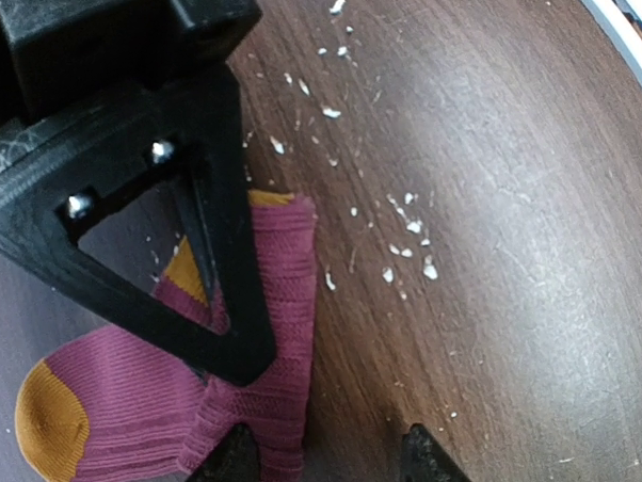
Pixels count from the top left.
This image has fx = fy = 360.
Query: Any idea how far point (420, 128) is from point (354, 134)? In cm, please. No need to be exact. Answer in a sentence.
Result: In the real scene, point (420, 128) and point (354, 134) are separated by 2 centimeters, point to point.
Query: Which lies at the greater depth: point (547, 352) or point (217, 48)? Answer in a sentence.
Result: Given point (547, 352) and point (217, 48), the farther one from the lens is point (547, 352).
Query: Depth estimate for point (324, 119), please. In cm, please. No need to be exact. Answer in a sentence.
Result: Point (324, 119) is at a depth of 12 centimeters.
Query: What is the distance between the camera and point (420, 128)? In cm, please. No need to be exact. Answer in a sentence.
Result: Point (420, 128) is at a depth of 11 centimeters.
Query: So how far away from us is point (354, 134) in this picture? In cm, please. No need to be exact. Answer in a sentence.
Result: Point (354, 134) appears at a camera distance of 11 centimeters.
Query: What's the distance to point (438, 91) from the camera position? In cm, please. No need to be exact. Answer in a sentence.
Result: The camera's distance to point (438, 91) comes out to 11 centimeters.
